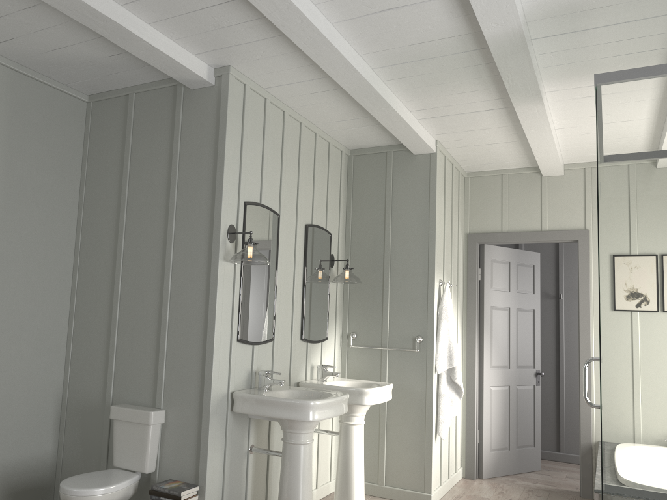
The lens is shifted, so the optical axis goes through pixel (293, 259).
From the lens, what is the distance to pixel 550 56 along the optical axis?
3070 mm

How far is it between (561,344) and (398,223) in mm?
2701

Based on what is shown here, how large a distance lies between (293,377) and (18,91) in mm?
2514

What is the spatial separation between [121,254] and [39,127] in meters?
0.94

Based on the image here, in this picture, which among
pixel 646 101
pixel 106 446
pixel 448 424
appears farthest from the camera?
pixel 448 424

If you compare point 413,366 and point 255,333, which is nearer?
point 255,333

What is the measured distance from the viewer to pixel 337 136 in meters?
4.54

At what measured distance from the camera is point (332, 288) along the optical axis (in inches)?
180

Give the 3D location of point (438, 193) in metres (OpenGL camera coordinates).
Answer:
(1.16, 0.52, -4.59)

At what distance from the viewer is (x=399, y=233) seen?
15.1 feet

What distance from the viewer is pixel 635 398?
2142mm

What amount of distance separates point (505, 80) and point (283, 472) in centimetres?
252

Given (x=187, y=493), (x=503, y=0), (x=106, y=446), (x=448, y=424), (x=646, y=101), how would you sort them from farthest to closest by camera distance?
1. (x=448, y=424)
2. (x=106, y=446)
3. (x=187, y=493)
4. (x=503, y=0)
5. (x=646, y=101)

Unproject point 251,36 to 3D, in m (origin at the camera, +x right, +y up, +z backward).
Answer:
(-0.22, 1.16, -2.99)

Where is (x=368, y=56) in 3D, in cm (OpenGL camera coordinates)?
(41, 112, -317)

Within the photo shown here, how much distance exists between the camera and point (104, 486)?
295cm

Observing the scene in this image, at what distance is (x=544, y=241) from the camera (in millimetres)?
5041

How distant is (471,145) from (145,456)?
3.35 metres

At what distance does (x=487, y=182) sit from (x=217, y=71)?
2.99m

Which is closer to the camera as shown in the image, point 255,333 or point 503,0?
point 503,0

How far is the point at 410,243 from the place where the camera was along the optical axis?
455 cm

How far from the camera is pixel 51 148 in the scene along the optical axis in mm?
3659

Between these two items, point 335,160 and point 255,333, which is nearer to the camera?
point 255,333
